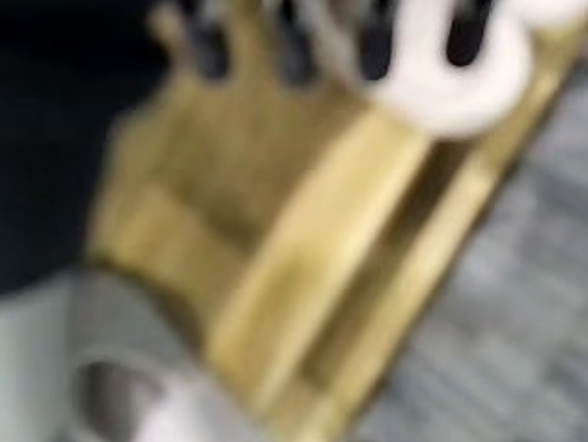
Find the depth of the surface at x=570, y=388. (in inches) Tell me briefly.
From where the picture was taken, the surface at x=570, y=388 is about 22.5 inches away.
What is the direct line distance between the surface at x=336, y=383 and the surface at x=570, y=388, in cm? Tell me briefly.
The 3D distance between the surface at x=336, y=383 and the surface at x=570, y=388 comes to 22.8 centimeters.
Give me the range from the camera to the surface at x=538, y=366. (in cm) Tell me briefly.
The estimated depth of the surface at x=538, y=366 from the camera is 59.1 centimeters.
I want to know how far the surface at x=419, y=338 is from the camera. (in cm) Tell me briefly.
The z-distance from the camera to the surface at x=419, y=338 is 66.9 centimeters.
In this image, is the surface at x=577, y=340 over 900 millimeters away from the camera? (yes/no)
no
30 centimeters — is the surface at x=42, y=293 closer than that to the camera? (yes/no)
yes
